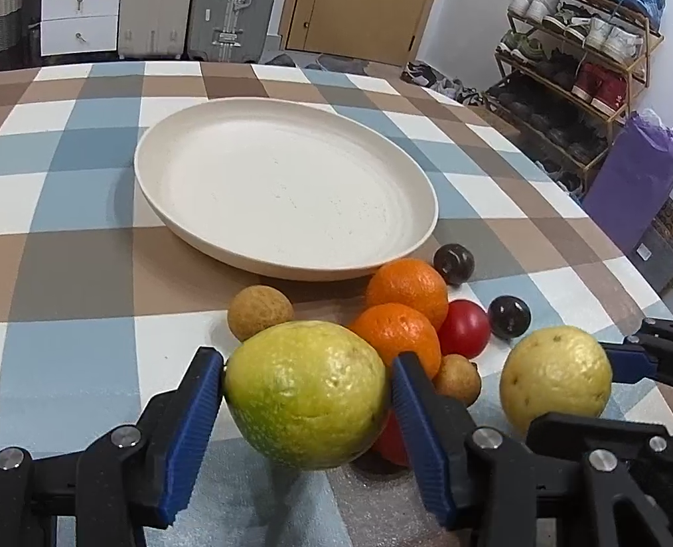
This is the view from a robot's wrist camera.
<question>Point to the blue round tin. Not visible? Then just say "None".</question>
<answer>None</answer>
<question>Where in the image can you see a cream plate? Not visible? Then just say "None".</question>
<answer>(199, 208)</answer>
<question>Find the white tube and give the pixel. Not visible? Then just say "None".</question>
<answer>None</answer>
